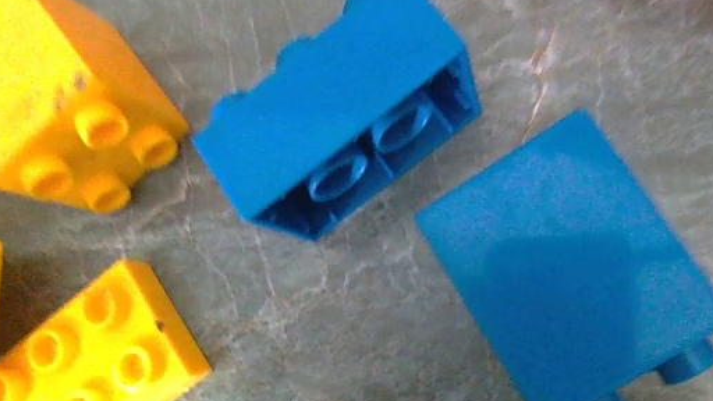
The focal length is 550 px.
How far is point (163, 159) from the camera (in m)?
0.13
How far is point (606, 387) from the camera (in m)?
0.08
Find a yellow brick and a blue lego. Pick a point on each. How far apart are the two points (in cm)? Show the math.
Yellow brick: pixel (117, 354), depth: about 11.9 cm
Blue lego: pixel (571, 273), depth: about 8.0 cm
Offset across the image: about 9.0 cm
Depth offset = 11.9 - 8.0 = 3.9 cm
Straight-line distance = sqrt(offset across the image^2 + depth offset^2) = sqrt(9.0^2 + 3.9^2) = 9.8 cm
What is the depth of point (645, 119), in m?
0.11
